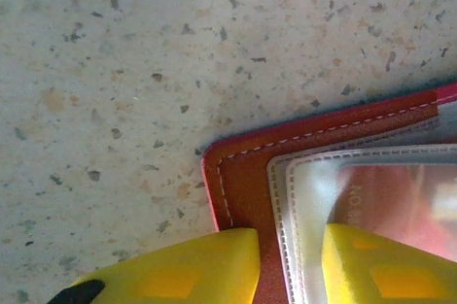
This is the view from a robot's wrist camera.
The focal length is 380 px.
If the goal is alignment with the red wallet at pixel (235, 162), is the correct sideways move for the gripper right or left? left
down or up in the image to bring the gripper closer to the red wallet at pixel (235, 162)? up
